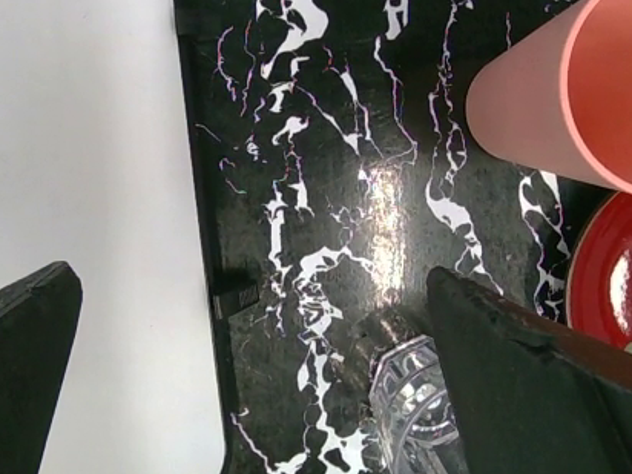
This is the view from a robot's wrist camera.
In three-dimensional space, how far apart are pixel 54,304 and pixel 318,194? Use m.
0.23 meters.
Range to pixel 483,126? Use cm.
32 centimeters.
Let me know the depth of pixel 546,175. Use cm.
36 centimeters.
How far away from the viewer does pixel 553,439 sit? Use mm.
93 millimeters.
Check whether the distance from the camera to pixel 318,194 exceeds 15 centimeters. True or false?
True.
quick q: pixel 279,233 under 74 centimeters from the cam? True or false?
True.
